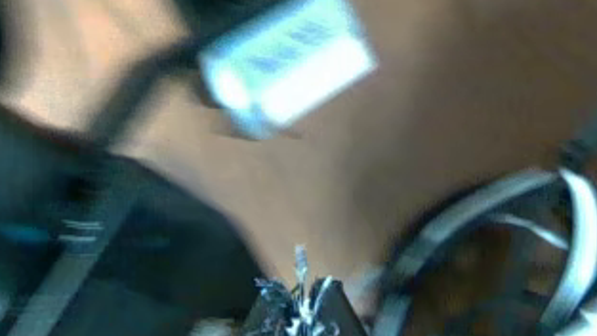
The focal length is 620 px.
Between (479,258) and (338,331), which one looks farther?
(479,258)

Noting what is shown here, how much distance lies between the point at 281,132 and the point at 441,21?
0.294 feet

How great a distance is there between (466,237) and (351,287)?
0.167 ft

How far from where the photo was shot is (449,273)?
0.752 ft

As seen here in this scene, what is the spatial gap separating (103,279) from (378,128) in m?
0.17

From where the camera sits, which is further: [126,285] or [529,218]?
[529,218]

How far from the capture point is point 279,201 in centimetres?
28.5

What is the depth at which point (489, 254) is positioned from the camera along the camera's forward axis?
0.22 m

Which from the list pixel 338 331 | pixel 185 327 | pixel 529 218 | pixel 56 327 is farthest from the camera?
pixel 529 218

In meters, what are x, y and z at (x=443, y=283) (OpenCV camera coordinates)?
(0.053, 0.041, 0.230)

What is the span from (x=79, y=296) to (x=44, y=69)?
14.71 inches

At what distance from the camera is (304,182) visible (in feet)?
0.92

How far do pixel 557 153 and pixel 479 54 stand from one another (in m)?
0.05

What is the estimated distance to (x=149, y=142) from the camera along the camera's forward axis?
0.35 m

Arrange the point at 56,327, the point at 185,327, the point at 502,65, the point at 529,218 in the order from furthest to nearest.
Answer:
the point at 502,65, the point at 529,218, the point at 185,327, the point at 56,327

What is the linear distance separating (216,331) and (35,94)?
0.36 metres

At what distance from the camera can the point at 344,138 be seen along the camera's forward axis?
272 millimetres

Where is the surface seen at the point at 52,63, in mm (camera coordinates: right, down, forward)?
(-179, -76, 442)

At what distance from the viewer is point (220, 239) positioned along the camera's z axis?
14.0cm

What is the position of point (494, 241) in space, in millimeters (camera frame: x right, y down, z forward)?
(69, 25, 223)

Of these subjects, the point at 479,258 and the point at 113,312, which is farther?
the point at 479,258

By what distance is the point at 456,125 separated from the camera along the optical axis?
243mm

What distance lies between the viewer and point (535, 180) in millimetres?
217
